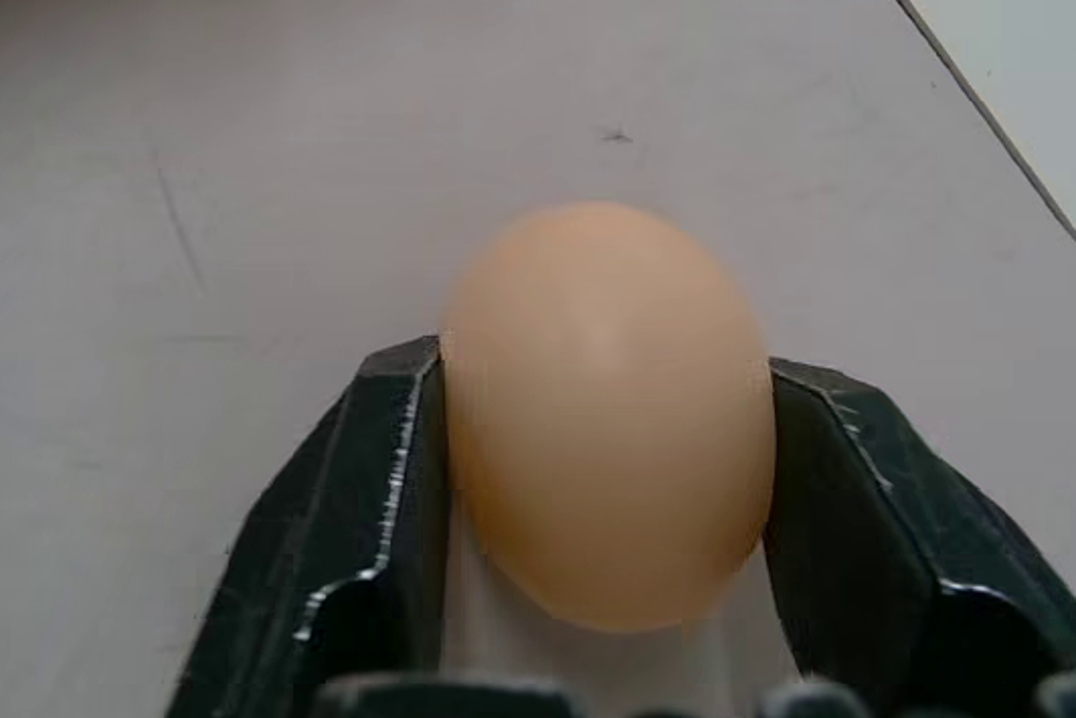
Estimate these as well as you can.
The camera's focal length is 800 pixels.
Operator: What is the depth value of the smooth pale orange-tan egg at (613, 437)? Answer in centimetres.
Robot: Depth: 7.7 cm.
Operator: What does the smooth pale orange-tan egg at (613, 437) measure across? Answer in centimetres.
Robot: My estimate is 3.4 cm.
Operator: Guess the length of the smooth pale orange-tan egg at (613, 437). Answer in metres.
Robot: That's around 0.048 m.
